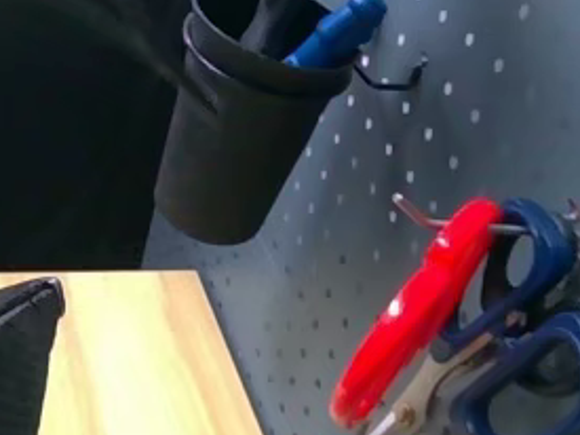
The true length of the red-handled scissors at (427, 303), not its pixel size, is 10 centimeters.
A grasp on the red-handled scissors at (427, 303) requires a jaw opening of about 2 centimeters.
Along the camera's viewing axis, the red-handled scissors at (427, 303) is 29 centimeters out.
